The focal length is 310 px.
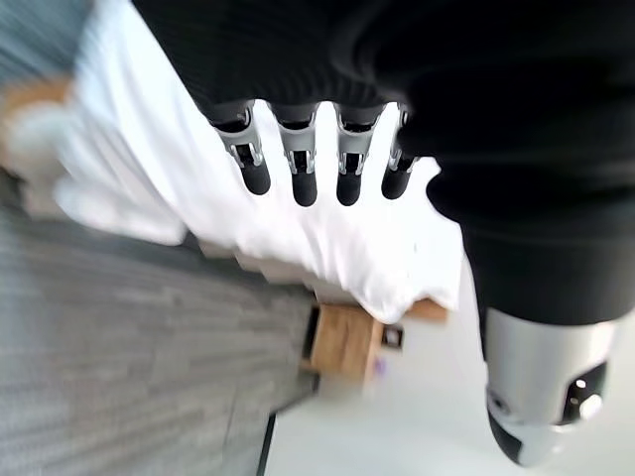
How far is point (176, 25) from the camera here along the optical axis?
69 millimetres

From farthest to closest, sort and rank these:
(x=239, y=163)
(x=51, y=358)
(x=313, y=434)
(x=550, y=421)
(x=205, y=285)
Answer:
(x=313, y=434), (x=205, y=285), (x=51, y=358), (x=239, y=163), (x=550, y=421)

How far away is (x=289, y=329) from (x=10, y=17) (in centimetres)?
137.3

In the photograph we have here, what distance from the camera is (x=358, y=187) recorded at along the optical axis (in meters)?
0.182

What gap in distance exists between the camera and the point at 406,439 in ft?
5.132

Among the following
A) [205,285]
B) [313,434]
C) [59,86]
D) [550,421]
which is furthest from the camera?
[313,434]

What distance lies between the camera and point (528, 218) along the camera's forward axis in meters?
0.064

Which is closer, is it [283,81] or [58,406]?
[283,81]

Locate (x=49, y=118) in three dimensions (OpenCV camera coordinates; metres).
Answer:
(-0.378, -0.189, 0.425)

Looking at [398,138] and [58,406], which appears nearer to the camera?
[398,138]

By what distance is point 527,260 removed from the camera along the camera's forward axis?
72mm

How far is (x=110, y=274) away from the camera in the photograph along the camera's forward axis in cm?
74.3

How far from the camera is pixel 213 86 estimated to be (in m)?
0.084

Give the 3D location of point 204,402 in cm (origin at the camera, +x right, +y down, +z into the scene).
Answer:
(-42.0, 51.5, 109.6)

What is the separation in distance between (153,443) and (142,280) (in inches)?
19.89

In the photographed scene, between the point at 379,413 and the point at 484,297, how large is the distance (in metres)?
1.979

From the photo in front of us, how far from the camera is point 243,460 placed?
53.87 inches

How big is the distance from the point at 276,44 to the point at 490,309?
0.289ft

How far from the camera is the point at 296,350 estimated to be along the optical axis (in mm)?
1683

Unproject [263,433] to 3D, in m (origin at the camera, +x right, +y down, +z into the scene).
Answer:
(-0.292, 0.853, 1.491)

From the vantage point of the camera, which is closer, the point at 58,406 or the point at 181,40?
the point at 181,40

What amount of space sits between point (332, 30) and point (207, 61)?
35 millimetres

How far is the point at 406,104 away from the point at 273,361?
5.058 feet
